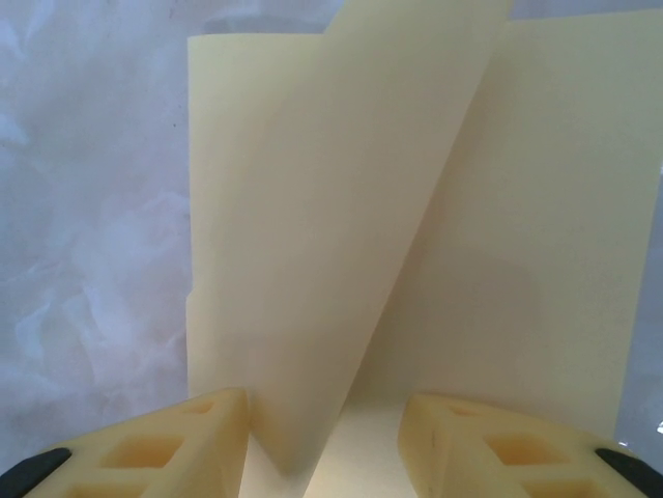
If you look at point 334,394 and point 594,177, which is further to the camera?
point 334,394

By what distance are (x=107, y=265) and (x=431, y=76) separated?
0.299 feet

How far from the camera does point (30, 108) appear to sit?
4.24 inches

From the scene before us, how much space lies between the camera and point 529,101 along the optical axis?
0.226ft

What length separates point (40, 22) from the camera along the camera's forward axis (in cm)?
10.2

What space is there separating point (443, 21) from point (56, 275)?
116mm

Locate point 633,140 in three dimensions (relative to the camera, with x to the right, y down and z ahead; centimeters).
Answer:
(4.9, -1.8, 6.5)

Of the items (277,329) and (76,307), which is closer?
(277,329)

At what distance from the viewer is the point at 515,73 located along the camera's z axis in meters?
0.069

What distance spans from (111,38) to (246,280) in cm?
6.6

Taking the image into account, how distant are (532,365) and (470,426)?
1.8 cm

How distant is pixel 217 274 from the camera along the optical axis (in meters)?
0.094

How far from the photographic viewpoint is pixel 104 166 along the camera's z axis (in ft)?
0.335

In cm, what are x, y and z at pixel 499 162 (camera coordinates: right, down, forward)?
(3.0, -1.6, 7.2)

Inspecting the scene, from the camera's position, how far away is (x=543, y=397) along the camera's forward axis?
7.6 cm

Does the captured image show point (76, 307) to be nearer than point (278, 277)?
No

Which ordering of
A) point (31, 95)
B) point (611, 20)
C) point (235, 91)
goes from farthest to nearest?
point (31, 95) → point (235, 91) → point (611, 20)

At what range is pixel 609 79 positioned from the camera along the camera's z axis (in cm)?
6.5

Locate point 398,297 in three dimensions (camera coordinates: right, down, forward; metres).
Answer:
(0.013, 0.009, 0.082)

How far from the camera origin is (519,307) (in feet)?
0.244

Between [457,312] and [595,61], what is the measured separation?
4.8cm

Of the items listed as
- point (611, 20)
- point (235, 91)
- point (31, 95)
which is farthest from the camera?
point (31, 95)

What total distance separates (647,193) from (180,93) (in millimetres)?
93
